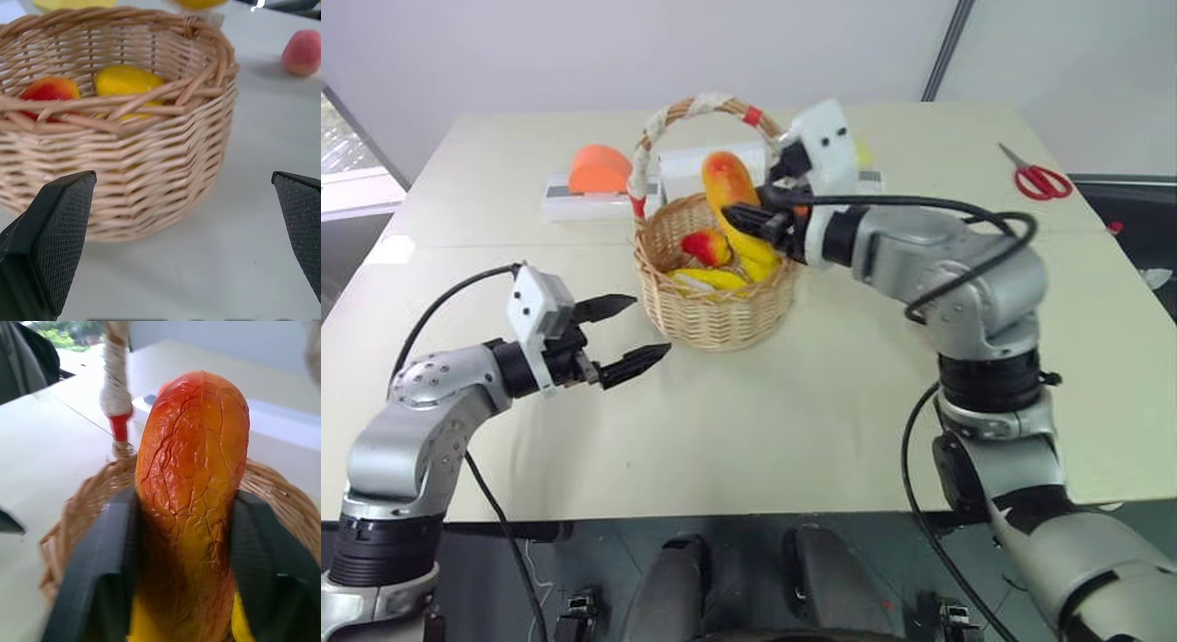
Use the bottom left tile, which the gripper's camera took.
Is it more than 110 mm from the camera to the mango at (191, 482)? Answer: no
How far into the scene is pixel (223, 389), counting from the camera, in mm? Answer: Somewhere near 91 mm.
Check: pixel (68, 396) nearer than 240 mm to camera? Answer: no
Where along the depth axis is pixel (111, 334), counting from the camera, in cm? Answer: 14.5 cm from the camera.
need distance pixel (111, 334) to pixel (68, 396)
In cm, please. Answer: Just about 48.2 cm.
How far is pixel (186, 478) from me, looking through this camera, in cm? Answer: Pixel (186, 478) sits about 8.0 cm away.
